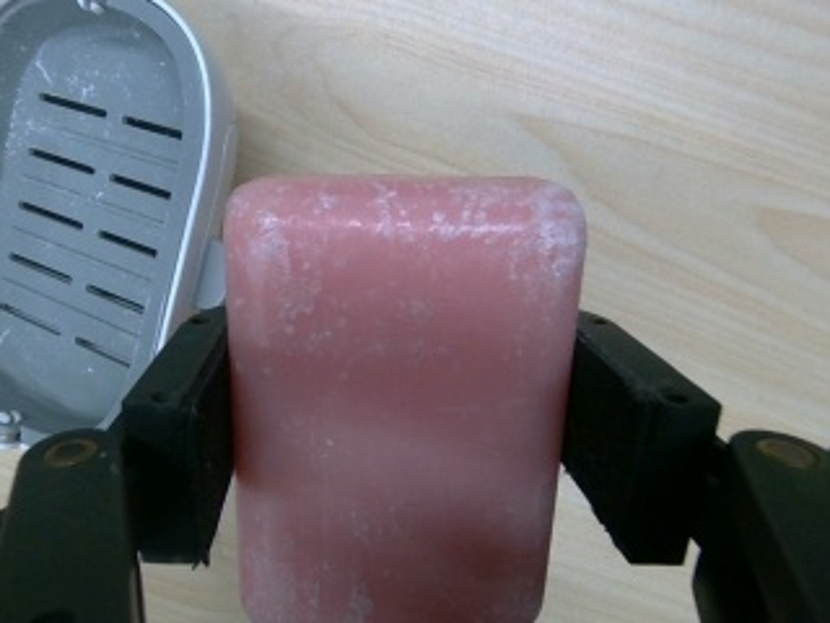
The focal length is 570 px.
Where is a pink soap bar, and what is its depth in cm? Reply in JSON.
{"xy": [403, 279], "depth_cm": 7.1}
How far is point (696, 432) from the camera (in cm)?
6.9
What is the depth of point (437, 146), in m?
0.190
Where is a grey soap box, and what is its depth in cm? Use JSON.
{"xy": [40, 201], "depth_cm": 17.0}
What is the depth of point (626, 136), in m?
0.186
